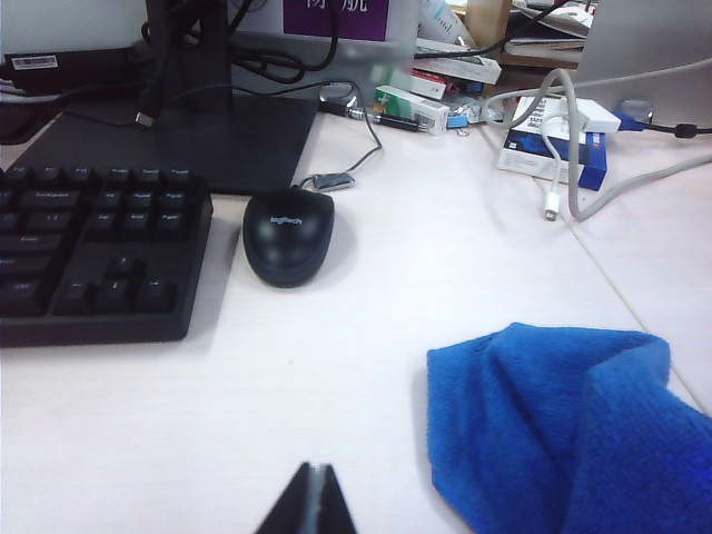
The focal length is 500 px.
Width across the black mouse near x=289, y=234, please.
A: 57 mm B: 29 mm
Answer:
A: 57 mm
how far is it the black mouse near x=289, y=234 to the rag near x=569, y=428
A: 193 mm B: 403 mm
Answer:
A: 193 mm
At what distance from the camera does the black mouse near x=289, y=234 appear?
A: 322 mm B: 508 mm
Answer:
A: 322 mm
